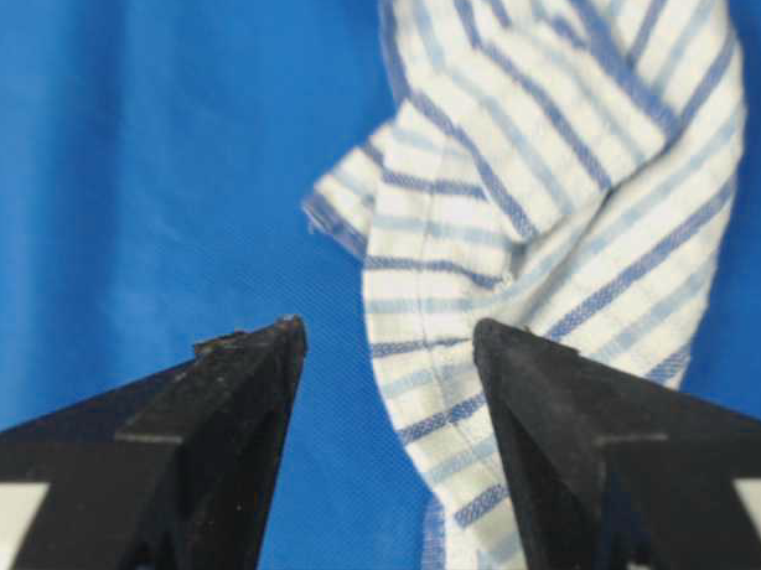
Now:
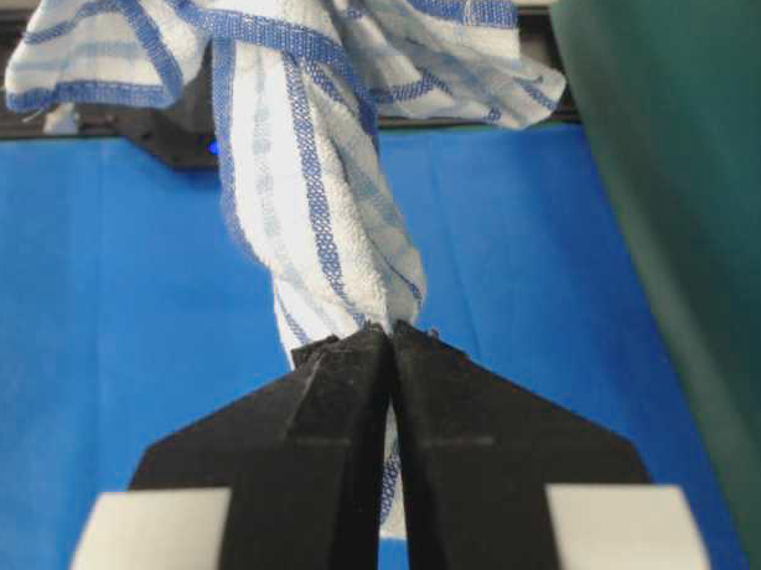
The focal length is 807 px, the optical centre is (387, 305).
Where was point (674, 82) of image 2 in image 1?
out of view
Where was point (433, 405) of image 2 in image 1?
on the gripper
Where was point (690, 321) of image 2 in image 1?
out of view
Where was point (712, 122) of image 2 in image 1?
out of view
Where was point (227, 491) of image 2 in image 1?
on the gripper
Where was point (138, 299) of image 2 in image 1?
out of view
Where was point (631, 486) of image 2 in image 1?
on the gripper
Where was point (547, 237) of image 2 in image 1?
out of view
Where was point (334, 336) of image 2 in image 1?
moved
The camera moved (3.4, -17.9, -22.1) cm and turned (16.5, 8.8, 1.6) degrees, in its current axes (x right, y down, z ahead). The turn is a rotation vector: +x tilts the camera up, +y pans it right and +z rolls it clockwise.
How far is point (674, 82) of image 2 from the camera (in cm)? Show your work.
Match in image 1: out of view, so can't triangulate
Estimated depth ≈ 60.8 cm
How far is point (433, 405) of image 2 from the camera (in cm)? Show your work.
Match in image 1: it moves with the camera, so can't triangulate
Estimated depth ≈ 10.1 cm
